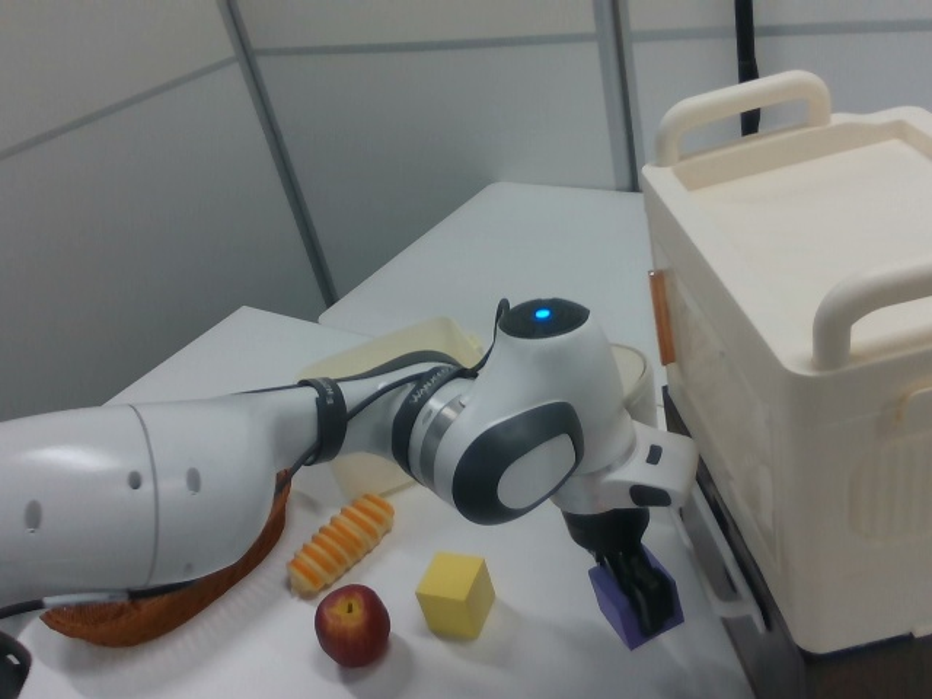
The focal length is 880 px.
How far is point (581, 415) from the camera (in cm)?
67.4
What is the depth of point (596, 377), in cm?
66.8
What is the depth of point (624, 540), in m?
0.760
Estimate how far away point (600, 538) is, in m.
0.756
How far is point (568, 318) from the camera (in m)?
0.659
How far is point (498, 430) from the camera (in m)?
0.635
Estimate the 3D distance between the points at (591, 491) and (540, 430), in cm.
10.5
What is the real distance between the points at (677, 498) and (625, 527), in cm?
7.0
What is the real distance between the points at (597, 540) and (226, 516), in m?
0.359
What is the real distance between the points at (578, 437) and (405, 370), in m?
0.153
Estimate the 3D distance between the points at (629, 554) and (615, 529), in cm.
3.4
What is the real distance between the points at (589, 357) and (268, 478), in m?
0.253
